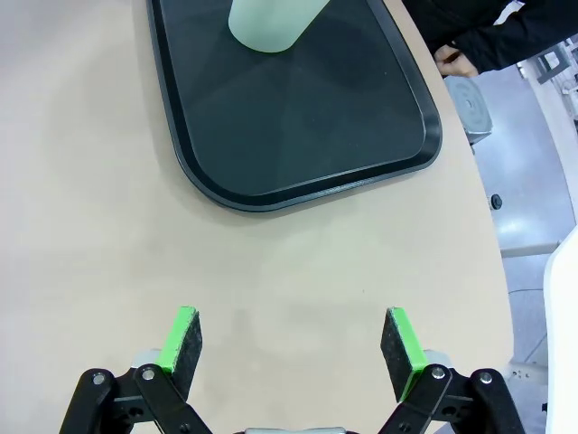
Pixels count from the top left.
1. Quick one: the tumbler @ x=269, y=22 or the point at x=496, y=94, which is farther out from the camera? Tell me briefly.
My answer is the point at x=496, y=94.
2. What's the as-the-crow-flies distance from the point at x=496, y=94 to the point at x=530, y=104, in centimetres? Tell me briefly.
They're about 54 cm apart.
3. How far away does the point at x=445, y=316 sit from the point where this was shot, in centimetres? Tell me briefly.
The point at x=445, y=316 sits about 29 cm away.
